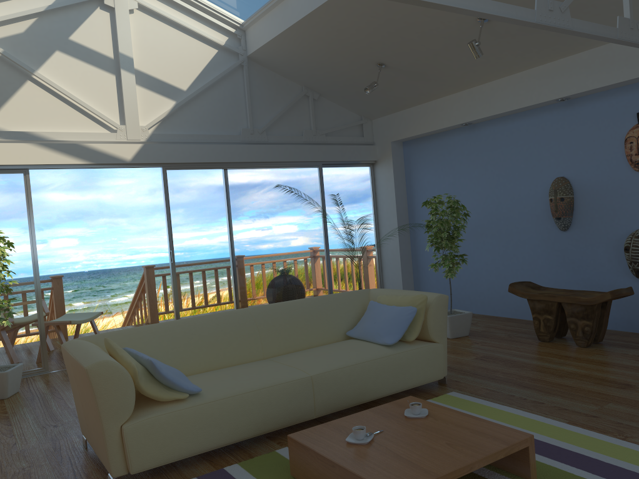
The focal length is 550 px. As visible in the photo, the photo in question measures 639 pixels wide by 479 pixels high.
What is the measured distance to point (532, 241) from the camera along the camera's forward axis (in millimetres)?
5802

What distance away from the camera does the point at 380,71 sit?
5.99m

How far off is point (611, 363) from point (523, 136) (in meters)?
2.60

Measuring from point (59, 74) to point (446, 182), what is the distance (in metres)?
4.41

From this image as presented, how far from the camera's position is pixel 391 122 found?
7.19 metres

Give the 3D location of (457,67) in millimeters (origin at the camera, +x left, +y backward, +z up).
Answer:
(-1415, -5694, 1772)

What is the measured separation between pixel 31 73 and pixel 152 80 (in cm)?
118

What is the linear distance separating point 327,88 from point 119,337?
4.45 meters

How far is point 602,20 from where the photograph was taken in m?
4.49

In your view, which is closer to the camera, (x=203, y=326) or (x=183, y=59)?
(x=203, y=326)

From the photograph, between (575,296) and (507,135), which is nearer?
(575,296)

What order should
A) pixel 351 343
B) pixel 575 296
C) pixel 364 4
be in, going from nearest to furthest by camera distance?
pixel 351 343, pixel 575 296, pixel 364 4

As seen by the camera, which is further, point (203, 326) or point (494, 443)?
point (203, 326)

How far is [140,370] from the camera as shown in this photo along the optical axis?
2.87 metres

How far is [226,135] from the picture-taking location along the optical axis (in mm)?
6360

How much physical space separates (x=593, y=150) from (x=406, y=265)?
2828mm

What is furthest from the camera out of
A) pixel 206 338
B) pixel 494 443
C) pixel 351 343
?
pixel 351 343

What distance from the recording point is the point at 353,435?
2577 mm

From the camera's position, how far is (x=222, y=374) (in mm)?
3341

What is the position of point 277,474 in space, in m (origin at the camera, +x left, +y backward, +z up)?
(0.21, -2.70, -1.15)

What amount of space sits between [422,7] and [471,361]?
3066 mm

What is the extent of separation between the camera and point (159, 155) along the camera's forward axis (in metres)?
5.89

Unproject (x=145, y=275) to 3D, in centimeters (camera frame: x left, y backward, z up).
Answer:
(245, -784, -51)
